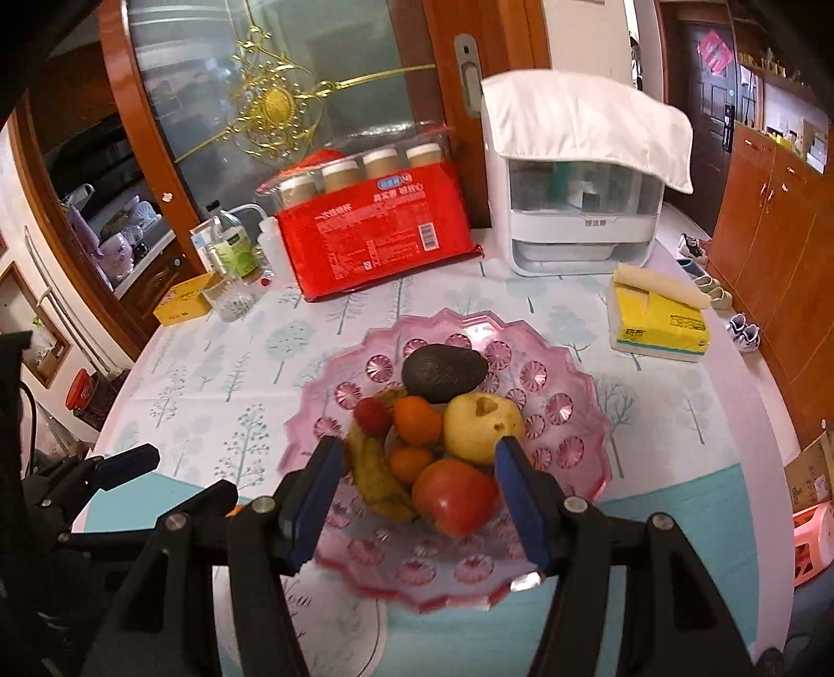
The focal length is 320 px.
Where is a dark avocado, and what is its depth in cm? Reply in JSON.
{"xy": [438, 372], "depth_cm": 28.2}
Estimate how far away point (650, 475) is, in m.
0.237
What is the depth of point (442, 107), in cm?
42.1
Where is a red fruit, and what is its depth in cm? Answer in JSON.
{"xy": [371, 414], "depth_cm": 25.4}
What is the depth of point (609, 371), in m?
0.323
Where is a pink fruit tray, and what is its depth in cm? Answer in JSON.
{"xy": [412, 565], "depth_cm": 19.9}
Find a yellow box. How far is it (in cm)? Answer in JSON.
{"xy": [647, 323], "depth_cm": 29.5}
